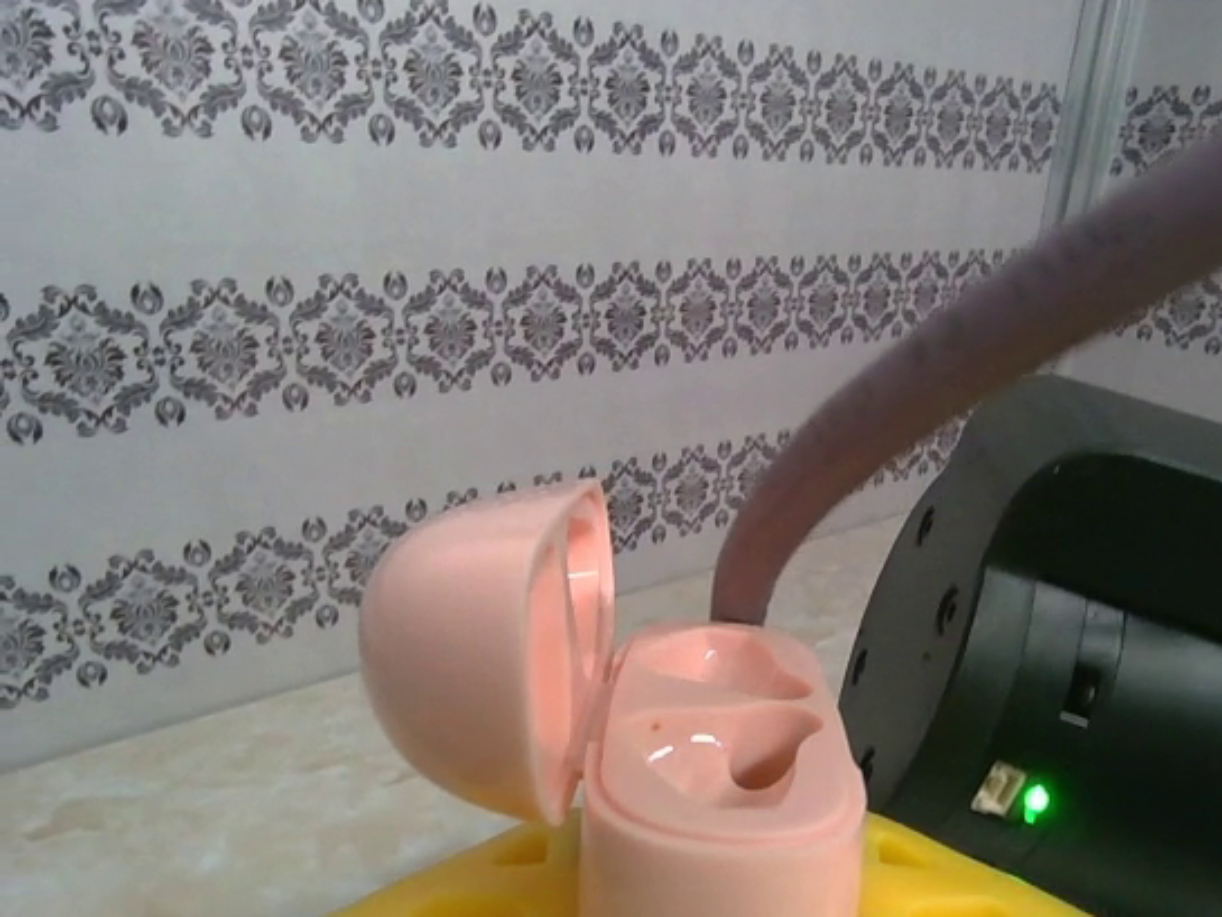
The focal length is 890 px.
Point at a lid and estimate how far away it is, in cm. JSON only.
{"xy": [485, 615], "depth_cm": 6.0}
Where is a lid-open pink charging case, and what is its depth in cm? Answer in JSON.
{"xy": [700, 736], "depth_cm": 7.4}
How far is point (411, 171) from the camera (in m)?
0.468
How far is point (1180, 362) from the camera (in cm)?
75.7
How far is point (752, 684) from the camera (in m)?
0.088
